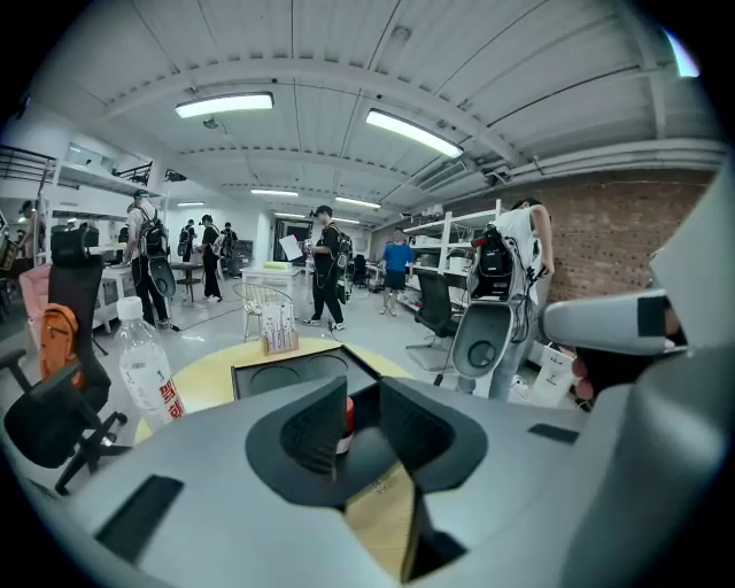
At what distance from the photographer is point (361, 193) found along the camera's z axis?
441.5cm

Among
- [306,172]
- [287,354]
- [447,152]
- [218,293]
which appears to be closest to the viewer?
[287,354]

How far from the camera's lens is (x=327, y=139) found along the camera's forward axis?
2.17 m

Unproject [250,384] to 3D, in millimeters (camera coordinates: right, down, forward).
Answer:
(-188, 144, 230)

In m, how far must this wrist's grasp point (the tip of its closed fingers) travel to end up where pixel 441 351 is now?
2.20

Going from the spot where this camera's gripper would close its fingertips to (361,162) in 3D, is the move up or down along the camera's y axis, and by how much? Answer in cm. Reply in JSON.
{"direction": "up", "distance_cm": 258.5}

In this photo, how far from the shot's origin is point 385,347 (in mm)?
2045

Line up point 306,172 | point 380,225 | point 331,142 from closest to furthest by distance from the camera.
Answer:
point 331,142 → point 306,172 → point 380,225

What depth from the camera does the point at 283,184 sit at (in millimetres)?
3926

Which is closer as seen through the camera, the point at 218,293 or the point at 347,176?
the point at 218,293

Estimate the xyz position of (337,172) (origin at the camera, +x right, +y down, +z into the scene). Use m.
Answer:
(-0.665, -2.665, 3.291)

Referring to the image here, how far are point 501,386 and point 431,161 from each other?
3321 millimetres

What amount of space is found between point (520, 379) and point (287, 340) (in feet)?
7.36

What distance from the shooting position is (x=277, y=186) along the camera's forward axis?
402.1cm

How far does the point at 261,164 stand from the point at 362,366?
444.4 centimetres

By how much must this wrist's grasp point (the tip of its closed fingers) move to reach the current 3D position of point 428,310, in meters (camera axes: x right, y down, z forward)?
(0.648, 0.116, 1.680)

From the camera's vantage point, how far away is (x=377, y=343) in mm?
2108

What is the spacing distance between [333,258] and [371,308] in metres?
1.82

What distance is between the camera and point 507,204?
6.978 ft

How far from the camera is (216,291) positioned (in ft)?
8.40

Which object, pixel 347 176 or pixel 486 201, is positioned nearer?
pixel 486 201

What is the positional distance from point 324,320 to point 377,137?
9.576 feet

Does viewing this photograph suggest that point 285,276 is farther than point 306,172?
No

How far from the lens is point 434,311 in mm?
1698

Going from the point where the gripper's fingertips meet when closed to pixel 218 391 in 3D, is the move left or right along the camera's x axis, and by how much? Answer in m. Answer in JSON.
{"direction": "left", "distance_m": 0.312}

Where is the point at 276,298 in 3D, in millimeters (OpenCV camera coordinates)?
(-906, 31, 1602)

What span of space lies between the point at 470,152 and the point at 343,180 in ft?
9.22
